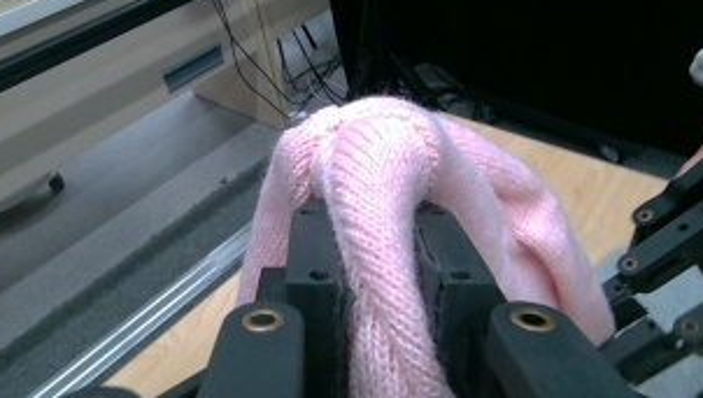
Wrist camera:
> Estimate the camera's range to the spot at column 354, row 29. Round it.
159 cm.
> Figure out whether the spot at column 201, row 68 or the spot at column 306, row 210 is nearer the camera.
The spot at column 306, row 210.
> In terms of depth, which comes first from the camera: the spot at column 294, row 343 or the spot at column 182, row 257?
The spot at column 294, row 343.
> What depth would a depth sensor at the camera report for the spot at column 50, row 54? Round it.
87 cm.
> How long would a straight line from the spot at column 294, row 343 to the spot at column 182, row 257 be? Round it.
144 cm.
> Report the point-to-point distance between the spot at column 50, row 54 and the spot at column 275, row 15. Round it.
93 cm.
